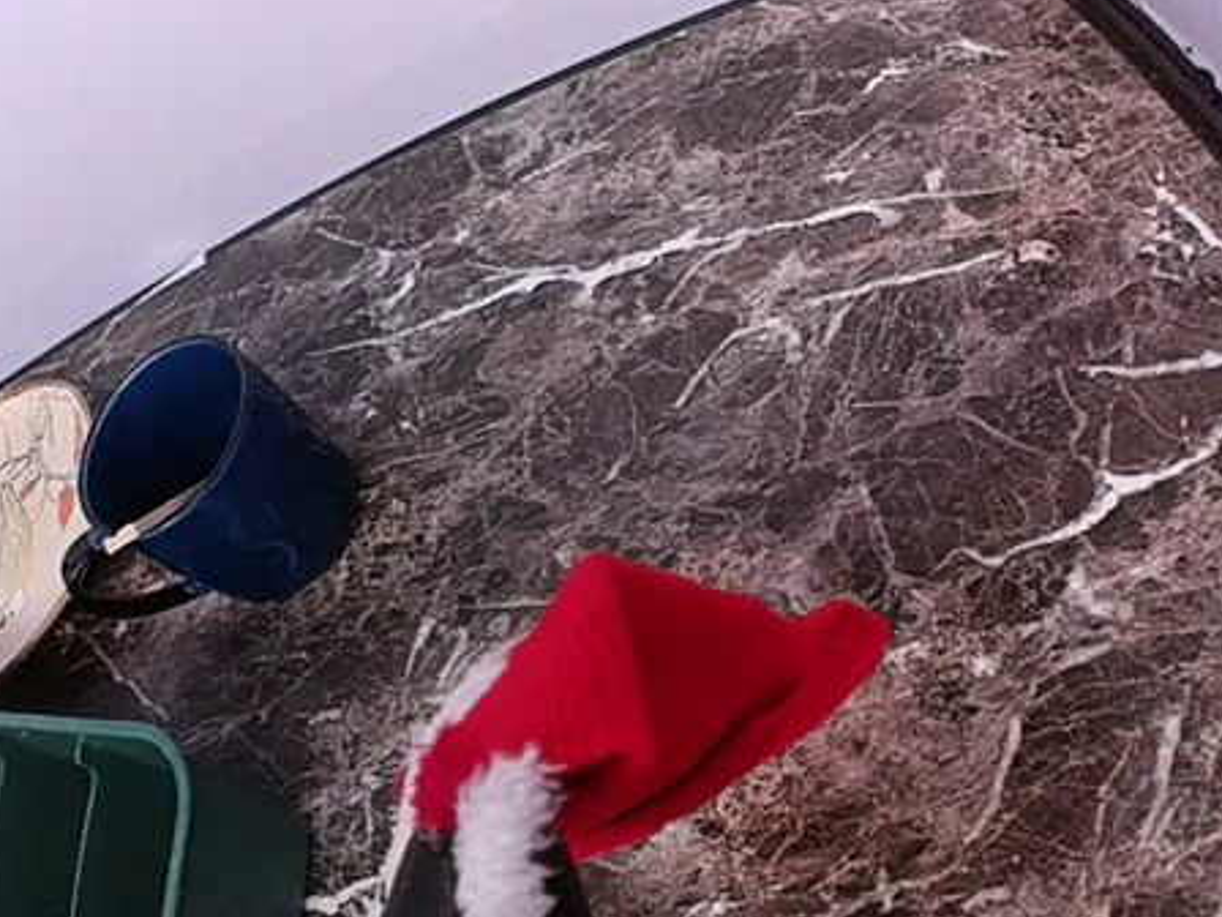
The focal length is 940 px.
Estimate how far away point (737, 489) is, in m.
0.326
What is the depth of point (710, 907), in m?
0.273
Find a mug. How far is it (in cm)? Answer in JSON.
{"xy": [184, 435], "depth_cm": 38.5}
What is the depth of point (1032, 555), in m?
0.269
